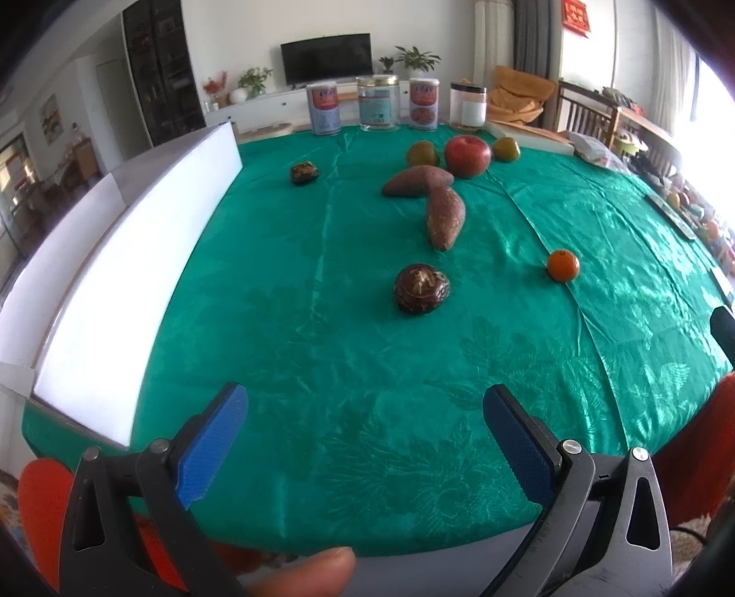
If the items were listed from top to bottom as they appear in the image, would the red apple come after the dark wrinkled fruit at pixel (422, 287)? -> No
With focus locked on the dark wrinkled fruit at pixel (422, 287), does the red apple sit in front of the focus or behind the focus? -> Behind the focus
